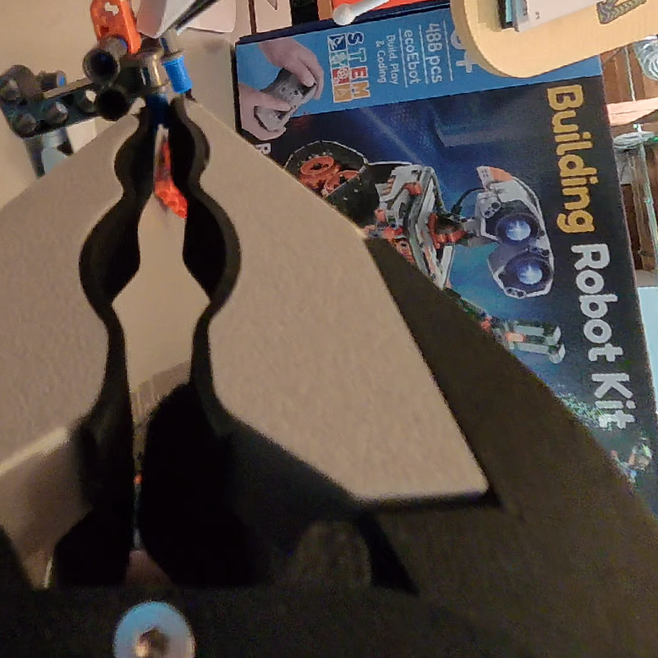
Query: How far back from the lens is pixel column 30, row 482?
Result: It's 6.6 cm away.
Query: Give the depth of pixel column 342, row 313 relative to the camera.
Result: It's about 8.7 cm away.
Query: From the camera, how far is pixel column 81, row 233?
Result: Roughly 8.9 cm.
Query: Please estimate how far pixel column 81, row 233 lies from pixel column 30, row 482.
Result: I'd say 3.6 cm.
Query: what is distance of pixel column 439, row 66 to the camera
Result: It's roughly 44.3 cm from the lens.
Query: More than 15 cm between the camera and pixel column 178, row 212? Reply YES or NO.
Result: YES.
